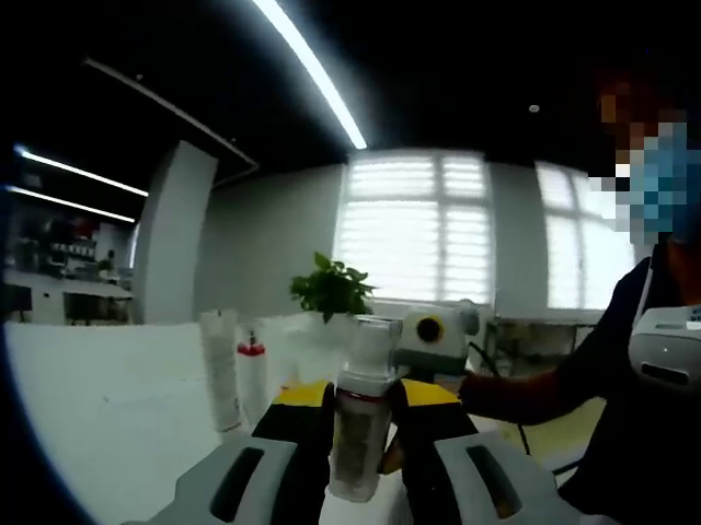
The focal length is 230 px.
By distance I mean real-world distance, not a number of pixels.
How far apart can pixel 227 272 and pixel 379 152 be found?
267.3 centimetres

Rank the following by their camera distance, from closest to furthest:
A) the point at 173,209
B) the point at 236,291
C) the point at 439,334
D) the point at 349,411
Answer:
the point at 349,411, the point at 439,334, the point at 173,209, the point at 236,291

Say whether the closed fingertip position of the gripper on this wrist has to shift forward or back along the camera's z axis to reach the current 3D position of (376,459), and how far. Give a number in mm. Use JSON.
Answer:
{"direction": "back", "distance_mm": 24}

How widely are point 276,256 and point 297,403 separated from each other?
9.487ft

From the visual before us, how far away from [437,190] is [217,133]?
266.1 cm

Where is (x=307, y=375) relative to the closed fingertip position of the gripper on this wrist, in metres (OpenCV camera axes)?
(-0.135, 0.199, 0.412)

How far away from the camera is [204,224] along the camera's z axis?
3310mm

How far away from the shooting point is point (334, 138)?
2459 millimetres

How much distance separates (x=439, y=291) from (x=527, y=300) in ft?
3.17

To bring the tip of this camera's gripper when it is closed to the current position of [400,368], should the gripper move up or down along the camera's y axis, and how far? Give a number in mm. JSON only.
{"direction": "down", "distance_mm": 41}

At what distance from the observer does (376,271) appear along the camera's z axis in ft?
8.13

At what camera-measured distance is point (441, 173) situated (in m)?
2.37

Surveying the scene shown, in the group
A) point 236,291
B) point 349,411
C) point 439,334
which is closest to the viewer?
point 349,411

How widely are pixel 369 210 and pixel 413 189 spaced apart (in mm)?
558

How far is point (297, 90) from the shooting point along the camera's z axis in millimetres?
1631

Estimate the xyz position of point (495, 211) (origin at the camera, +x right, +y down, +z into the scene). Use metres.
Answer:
(1.432, -0.697, 2.125)

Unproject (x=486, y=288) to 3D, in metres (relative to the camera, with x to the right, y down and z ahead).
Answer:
(1.278, 0.118, 2.134)

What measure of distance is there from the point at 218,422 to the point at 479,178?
9.343 feet

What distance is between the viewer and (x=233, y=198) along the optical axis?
10.379ft

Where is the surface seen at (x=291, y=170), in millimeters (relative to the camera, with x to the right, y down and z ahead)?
(-977, -1491, 2903)

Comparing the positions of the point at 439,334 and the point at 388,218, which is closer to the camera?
the point at 439,334

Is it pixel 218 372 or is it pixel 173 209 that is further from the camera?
pixel 173 209

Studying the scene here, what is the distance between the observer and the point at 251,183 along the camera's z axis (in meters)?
3.10

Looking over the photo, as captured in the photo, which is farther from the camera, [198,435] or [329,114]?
[329,114]

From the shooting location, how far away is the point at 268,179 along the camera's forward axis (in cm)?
300.3

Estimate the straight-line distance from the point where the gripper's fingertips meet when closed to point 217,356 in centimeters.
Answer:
18.8

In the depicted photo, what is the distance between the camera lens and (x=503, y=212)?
2.10 meters
